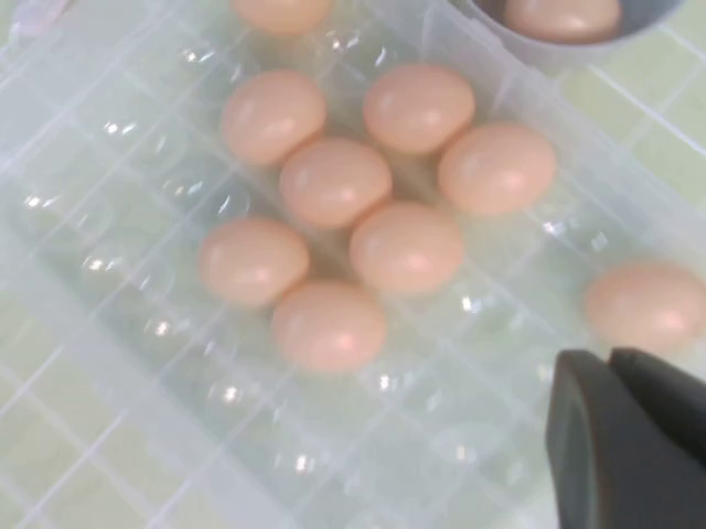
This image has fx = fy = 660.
Q: In this picture, how far from the camera is the box at pixel (100, 277) (inches)? Number only.
A: 14
Q: depth from camera for pixel (670, 57)
Report lengths in inches. Number only.
A: 14
Q: Kindly provide the distance between the box at pixel (100, 277) and pixel (20, 410). Report lengths in inches. Number only.
A: 3
Q: what is distance of pixel (93, 85) to the camera
Report lengths in inches. Number only.
A: 15
